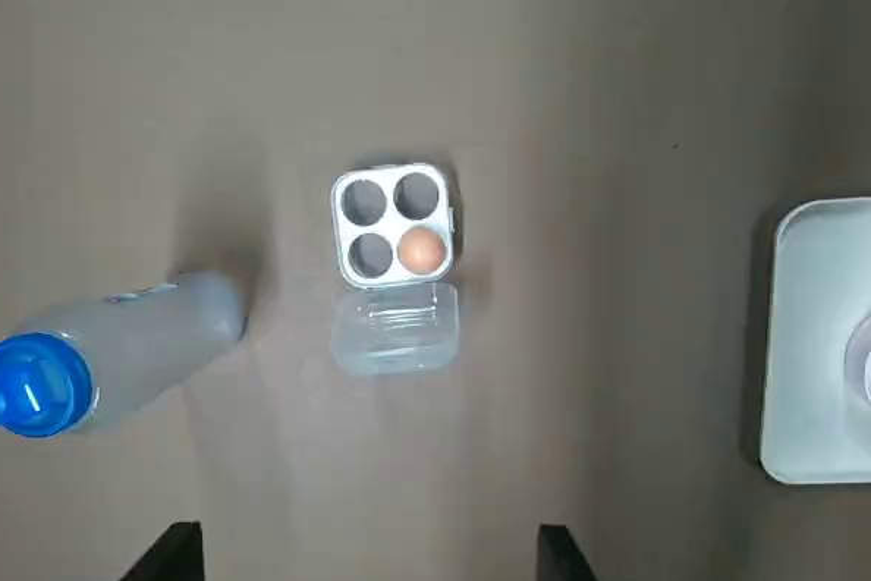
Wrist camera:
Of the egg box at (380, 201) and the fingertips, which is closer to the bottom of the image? The fingertips.
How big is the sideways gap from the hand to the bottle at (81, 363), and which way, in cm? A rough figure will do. Left 19 cm.
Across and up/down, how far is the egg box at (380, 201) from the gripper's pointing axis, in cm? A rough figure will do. Left 2 cm / up 14 cm.
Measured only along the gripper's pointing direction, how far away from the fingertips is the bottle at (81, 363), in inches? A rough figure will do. Approximately 7 in.
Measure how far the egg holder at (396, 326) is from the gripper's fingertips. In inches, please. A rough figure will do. Approximately 15 in.
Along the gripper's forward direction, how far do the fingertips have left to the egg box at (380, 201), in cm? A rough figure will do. Approximately 38 cm.
